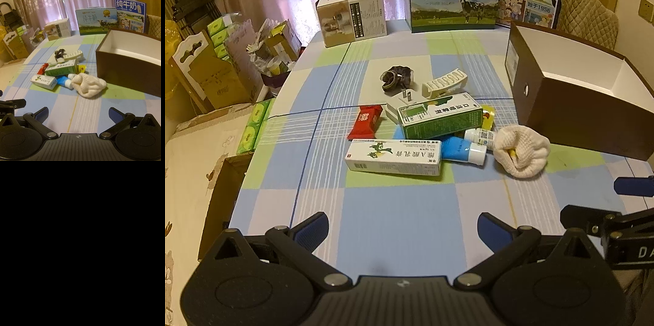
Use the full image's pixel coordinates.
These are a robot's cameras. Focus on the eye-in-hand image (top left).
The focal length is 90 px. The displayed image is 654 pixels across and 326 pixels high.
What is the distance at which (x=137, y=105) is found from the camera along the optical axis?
0.784 feet

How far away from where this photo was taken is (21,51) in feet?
3.612

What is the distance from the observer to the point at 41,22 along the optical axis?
1436 mm

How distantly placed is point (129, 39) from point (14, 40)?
1.382 m

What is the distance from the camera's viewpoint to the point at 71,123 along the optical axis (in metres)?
0.240

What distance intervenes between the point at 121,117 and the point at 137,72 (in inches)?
7.25

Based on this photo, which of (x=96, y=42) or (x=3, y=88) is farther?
(x=3, y=88)

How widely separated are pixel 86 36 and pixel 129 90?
490 millimetres

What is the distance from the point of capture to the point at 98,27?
569mm

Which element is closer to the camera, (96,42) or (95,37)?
(96,42)

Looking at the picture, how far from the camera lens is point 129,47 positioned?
402 mm

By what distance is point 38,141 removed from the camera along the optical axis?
1.75 inches

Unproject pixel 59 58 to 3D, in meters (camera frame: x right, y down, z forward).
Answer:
(-0.098, -0.102, 0.421)

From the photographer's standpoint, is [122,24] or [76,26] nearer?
[122,24]

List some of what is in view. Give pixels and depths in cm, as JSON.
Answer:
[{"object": "cream knitted cloth", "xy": [88, 85], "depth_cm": 26.6}, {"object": "blue tube", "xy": [64, 81], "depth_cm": 31.8}, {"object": "white ointment box", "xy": [43, 82], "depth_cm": 31.6}, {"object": "green box", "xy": [61, 69], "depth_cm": 32.4}]

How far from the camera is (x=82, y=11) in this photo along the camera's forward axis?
1.600 feet

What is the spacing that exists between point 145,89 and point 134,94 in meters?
0.044

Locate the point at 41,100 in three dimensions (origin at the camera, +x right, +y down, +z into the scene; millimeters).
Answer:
(-141, 72, 307)
